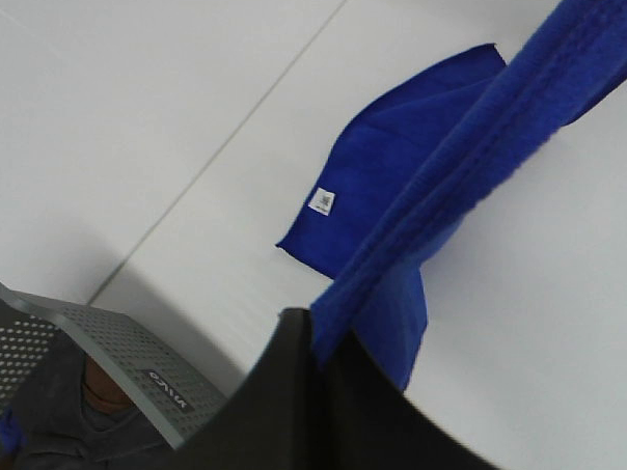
(1) What's the range from the camera to the small white tag at [321, 201] in meters? Just the number.
Solution: 0.563
(2) Give me the direct distance from point [74, 270] to the small white tag at [321, 201]. Measure in meters. Just the number.
Solution: 0.327
(3) Which sits in front relative to the camera, point [101, 305] or point [580, 442]?
Solution: point [580, 442]
(4) What's the distance from my viewpoint to point [591, 221] in meters? Just the number.
Solution: 0.476
(5) please estimate depth for point [427, 136]
Measure in meters. Just the number.
Solution: 0.535
(6) Work out how far point [269, 125] is from point [101, 305]. Measure in meters. Just the number.
Solution: 0.296
